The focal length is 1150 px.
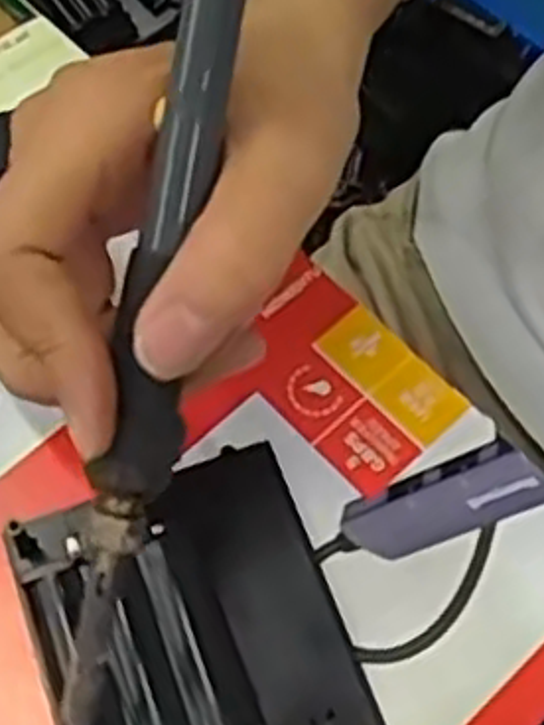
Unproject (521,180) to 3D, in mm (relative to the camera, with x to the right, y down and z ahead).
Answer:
(89, -66, 420)

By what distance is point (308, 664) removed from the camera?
30.5 cm

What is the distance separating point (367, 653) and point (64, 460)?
0.320 feet

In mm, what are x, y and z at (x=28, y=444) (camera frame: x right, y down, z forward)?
(-69, 23, 325)

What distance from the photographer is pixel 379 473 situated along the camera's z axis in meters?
0.328

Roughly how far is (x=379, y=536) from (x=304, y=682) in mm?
43

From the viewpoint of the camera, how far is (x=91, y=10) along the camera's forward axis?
0.827 metres

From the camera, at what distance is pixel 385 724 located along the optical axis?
0.982 feet

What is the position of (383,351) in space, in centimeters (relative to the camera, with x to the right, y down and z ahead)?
(3.2, -0.4, 34.3)

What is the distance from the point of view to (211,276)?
0.236 meters

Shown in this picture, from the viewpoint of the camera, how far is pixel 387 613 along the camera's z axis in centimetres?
31.1

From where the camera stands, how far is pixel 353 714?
0.300 metres

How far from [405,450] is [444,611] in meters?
0.045

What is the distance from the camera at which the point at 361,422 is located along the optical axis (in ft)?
1.092

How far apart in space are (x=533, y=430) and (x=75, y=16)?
555mm

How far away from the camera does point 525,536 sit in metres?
0.322
